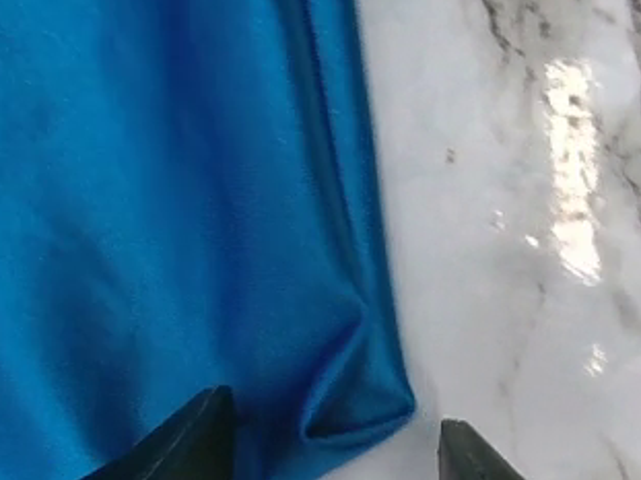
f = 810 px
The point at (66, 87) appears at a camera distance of 143 mm.
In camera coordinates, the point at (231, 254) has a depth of 147 mm.
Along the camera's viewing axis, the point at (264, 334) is 150 mm out.
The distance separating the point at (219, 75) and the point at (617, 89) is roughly 69 mm.
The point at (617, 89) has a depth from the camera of 143 mm.
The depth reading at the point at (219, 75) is 140 mm.
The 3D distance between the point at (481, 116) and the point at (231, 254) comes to 51 mm.
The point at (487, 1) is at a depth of 140 mm.
